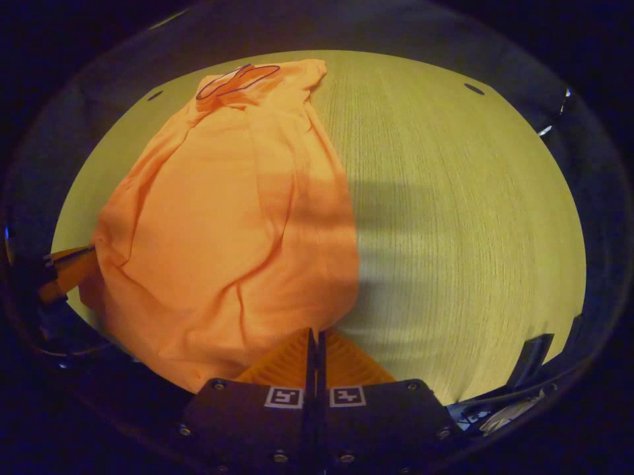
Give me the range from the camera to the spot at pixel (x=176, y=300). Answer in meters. 0.140 m.
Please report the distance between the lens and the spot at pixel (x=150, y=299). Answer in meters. 0.138 m.
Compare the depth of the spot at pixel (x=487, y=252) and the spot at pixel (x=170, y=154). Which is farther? The spot at pixel (x=170, y=154).
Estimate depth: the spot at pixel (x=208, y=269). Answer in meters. 0.148 m.
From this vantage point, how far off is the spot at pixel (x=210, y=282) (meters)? 0.144 m.
